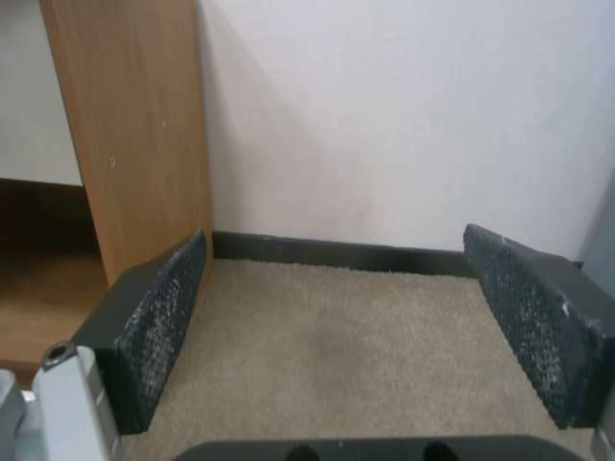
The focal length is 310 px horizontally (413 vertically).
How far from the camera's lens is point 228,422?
47.5 cm

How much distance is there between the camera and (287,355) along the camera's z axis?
1.889ft

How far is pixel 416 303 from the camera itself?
69.3cm

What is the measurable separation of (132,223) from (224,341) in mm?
257

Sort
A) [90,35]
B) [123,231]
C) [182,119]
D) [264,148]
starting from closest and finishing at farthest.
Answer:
[90,35], [123,231], [182,119], [264,148]

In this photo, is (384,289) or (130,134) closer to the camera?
(130,134)

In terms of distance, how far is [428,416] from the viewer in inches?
20.26

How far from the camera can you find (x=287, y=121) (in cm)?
62.8

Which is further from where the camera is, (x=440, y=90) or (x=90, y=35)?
(x=440, y=90)

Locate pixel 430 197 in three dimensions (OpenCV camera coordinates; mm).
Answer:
(270, -56, 689)

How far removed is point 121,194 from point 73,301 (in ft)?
0.838

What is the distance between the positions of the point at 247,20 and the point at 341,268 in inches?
17.62

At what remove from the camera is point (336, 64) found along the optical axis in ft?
1.919

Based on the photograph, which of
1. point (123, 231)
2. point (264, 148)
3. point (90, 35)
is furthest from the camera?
point (264, 148)

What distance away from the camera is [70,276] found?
553 mm

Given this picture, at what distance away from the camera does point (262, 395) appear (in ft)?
1.694

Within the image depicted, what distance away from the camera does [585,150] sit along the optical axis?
0.648 meters

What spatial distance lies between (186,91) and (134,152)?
17.3 centimetres

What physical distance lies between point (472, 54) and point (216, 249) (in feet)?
2.032

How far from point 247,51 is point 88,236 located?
0.434m

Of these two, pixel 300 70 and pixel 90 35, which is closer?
pixel 90 35

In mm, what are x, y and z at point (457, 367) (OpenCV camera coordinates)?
(280, 195, 586)

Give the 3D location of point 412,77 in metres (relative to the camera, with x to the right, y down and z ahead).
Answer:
(0.198, -0.221, 0.592)
